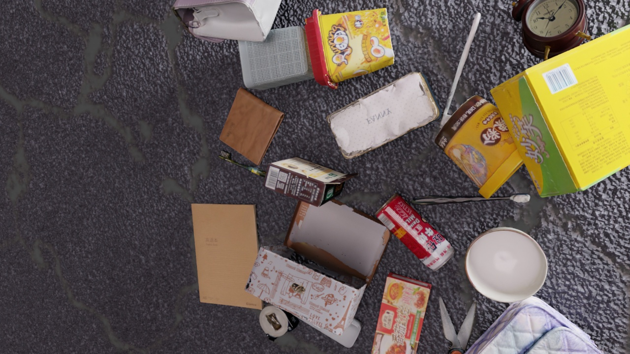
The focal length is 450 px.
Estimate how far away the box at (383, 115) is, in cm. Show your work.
Edge pixels: (335, 140), (431, 92)
True size ≈ 17.3 cm
Size in the image = √((431 - 335)² + (140 - 92)²) = 107 px
Depth = focal length × true size / size in the image = 450 × 17.3 / 107 = 72.8 cm
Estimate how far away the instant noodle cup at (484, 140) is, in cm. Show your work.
Edge pixels: (455, 111), (511, 175)
True size ≈ 12.5 cm
Size in the image = √((511 - 455)² + (175 - 111)²) = 85 px
Depth = focal length × true size / size in the image = 450 × 12.5 / 85 = 66.2 cm
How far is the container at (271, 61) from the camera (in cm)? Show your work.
Edge pixels: (241, 65), (309, 52)
True size ≈ 11.7 cm
Size in the image = √((309 - 241)² + (65 - 52)²) = 69 px
Depth = focal length × true size / size in the image = 450 × 11.7 / 69 = 76.3 cm
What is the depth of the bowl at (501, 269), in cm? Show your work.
Edge pixels: (465, 264), (547, 264)
True size ≈ 12.7 cm
Size in the image = 547 - 465 = 82 px
Depth = focal length × true size / size in the image = 450 × 12.7 / 82 = 69.7 cm
